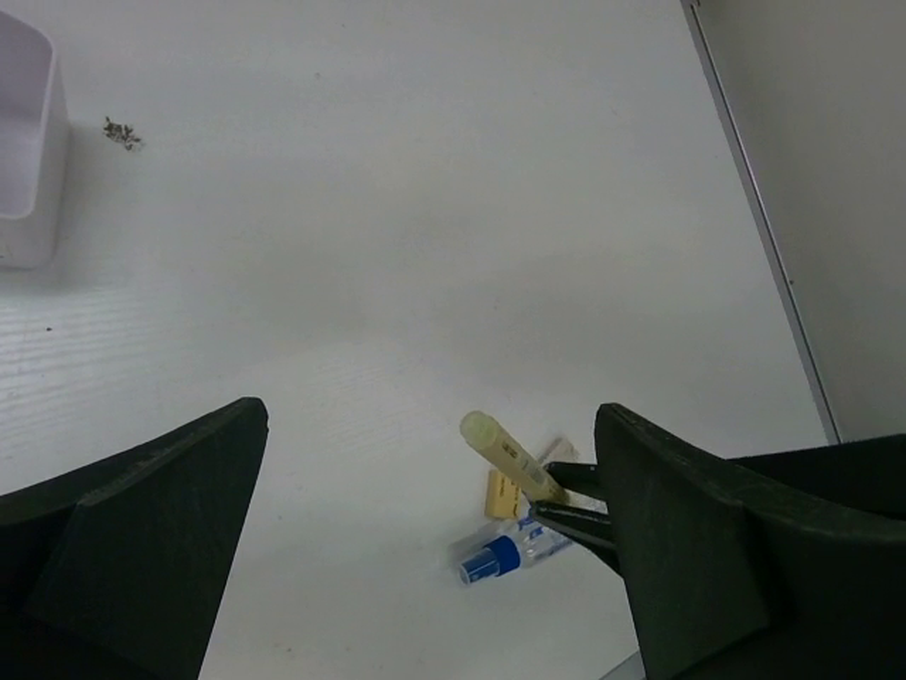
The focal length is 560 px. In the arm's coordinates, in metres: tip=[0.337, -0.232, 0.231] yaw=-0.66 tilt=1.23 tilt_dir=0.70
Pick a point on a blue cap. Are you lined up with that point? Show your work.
Blue cap: at (499, 558)
Going straight down, the gripper lands at: (259, 464)
Error right in the picture ≈ 0.151 m
Error up in the picture ≈ -0.056 m
Picture right, in the arm's axes = (cos(yaw), sin(yaw)) = (cos(-0.66), sin(-0.66)) = (0.790, -0.613)
Picture up, in the arm's axes = (-sin(yaw), cos(yaw)) = (0.613, 0.790)
Move = error right × picture right + error up × picture up = 0.151 × (0.790, -0.613) + (-0.056) × (0.613, 0.790) = (0.085, -0.137) m
Target = tip + move = (0.337, -0.232) + (0.085, -0.137) = (0.422, -0.369) m
Length of the move = √(0.085² + (-0.137)²) = 0.161 m
Lined up (within 0.02 m)? 0.161 ≥ 0.02, so no
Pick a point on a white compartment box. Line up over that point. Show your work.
White compartment box: at (23, 121)
Going straight down, the gripper lands at: (259, 464)
Error right in the picture ≈ -0.143 m
Error up in the picture ≈ 0.173 m
Picture right, in the arm's axes = (cos(yaw), sin(yaw)) = (cos(-0.66), sin(-0.66)) = (0.790, -0.613)
Picture up, in the arm's axes = (-sin(yaw), cos(yaw)) = (0.613, 0.790)
Move = error right × picture right + error up × picture up = -0.143 × (0.790, -0.613) + 0.173 × (0.613, 0.790) = (-0.007, 0.224) m
Target = tip + move = (0.337, -0.232) + (-0.007, 0.224) = (0.330, -0.008) m
Length of the move = √((-0.007)² + 0.224²) = 0.224 m
Already lined up (within 0.02 m)? 0.224 ≥ 0.02, so no
